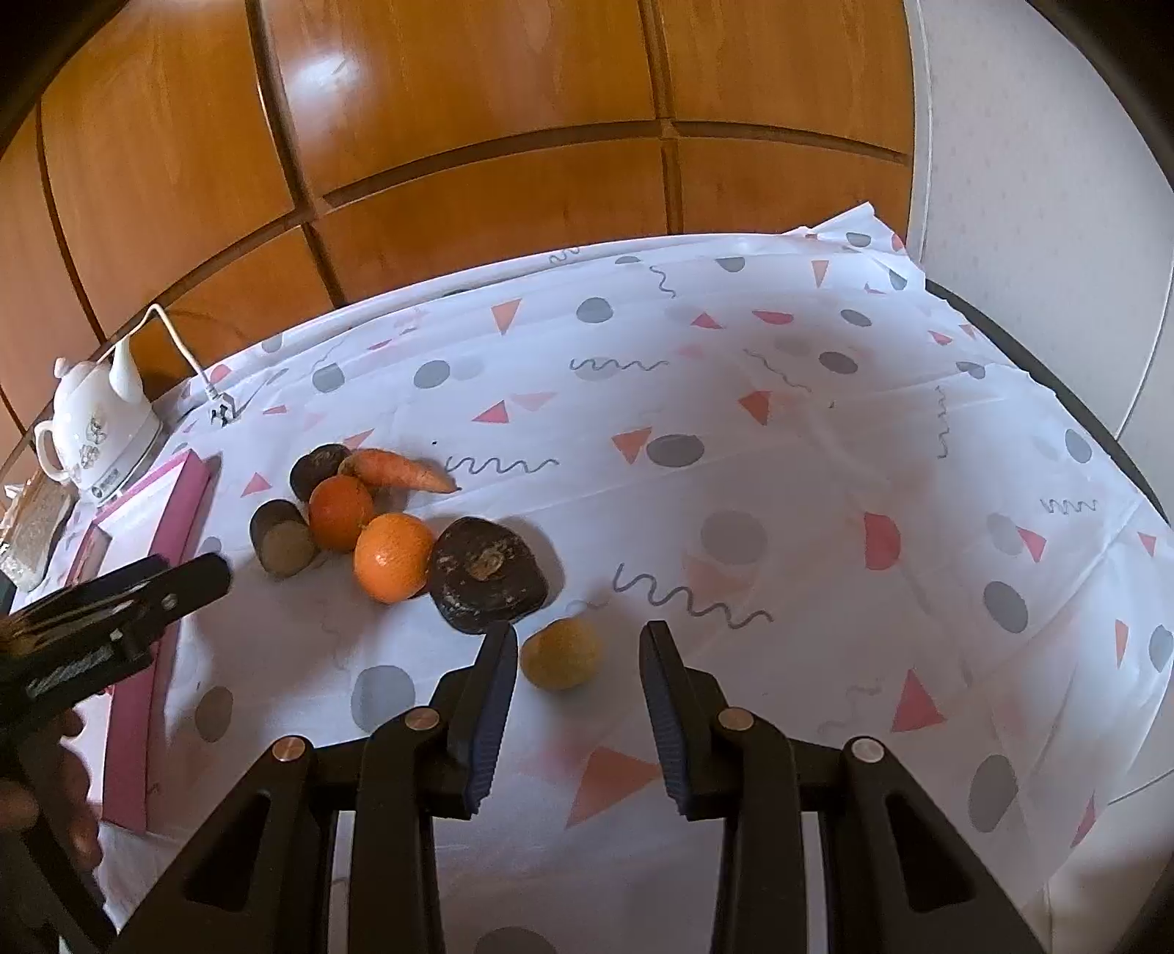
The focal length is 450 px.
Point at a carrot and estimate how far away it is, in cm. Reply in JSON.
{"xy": [400, 469], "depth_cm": 22.7}
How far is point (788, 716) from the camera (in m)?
0.137
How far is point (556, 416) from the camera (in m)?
0.276
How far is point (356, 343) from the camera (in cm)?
39.1
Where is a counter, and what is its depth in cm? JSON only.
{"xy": [808, 514], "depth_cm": 19.7}
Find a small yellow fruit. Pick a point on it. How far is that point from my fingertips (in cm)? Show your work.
Where the fingertips would meet: at (581, 636), depth ≈ 12.9 cm
Small yellow fruit: at (560, 653), depth ≈ 15.1 cm
Forward = object depth − fingertip depth = 15.1 − 12.9 = 2.2 cm
Right of the fingertips ≈ -0.7 cm
Down from the fingertips ≈ 1.2 cm
Distance = √(forward² + right² + down²) = √(2.2² + (-0.7)² + 1.2²) = 2.6 cm
